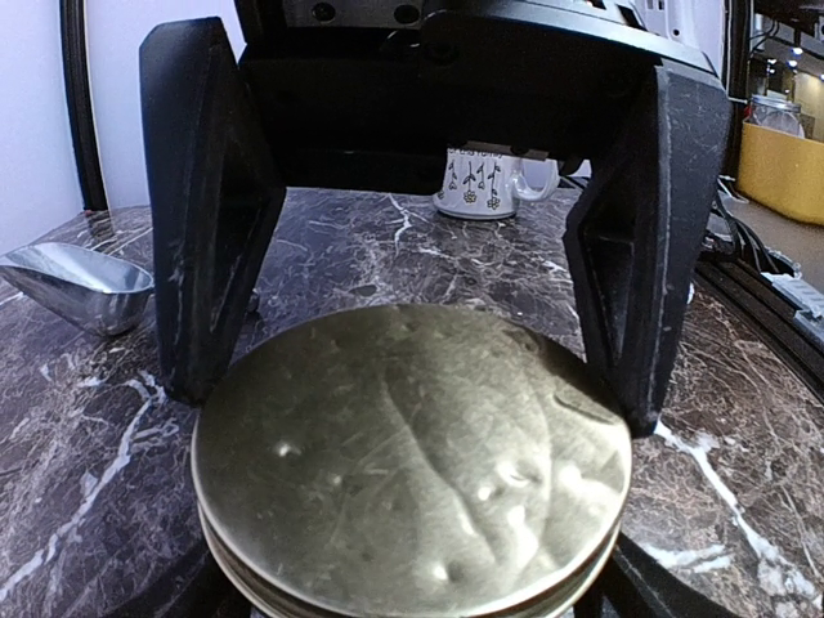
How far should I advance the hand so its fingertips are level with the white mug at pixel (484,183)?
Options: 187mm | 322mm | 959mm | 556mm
322mm

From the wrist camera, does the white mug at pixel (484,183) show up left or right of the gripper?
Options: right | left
right

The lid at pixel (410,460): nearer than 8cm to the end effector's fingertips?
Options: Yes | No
Yes

